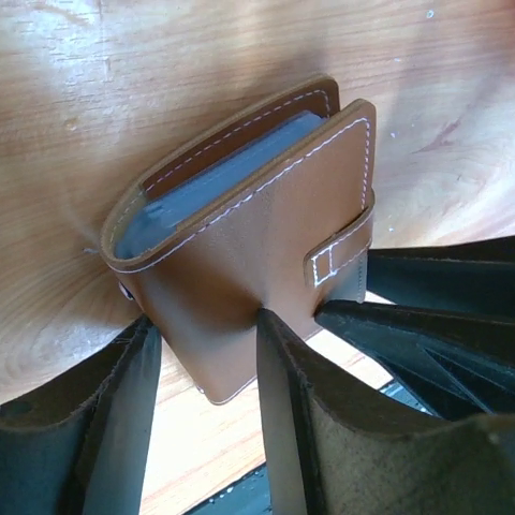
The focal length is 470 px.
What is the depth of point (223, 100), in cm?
11.9
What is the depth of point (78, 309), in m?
0.131
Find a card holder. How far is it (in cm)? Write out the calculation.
Pixel: (237, 233)
Endpoints: (148, 315), (373, 144)
Apparent span = √((373 − 148)² + (315 − 144)²) = 283 px
Actual span ≈ 7.4 cm
Depth = focal length × actual span ÷ apparent span = 470 × 7.4 ÷ 283 = 12.3 cm
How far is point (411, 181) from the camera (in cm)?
19.7
